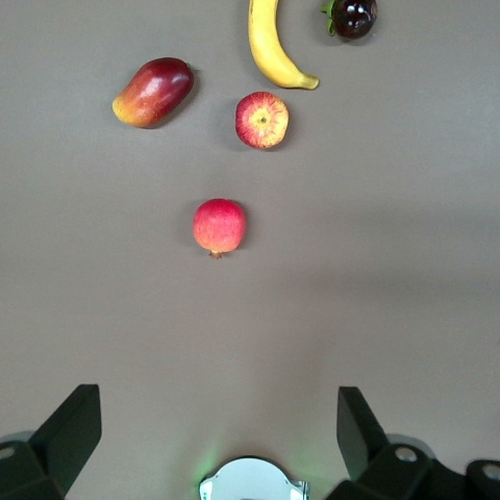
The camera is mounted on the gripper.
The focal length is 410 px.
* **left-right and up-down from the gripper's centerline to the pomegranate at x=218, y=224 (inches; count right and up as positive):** (-1.0, +2.7)
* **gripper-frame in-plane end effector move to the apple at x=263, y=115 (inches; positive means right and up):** (+1.4, +8.3)
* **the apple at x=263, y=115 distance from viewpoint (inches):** 20.6
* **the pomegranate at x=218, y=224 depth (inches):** 22.1
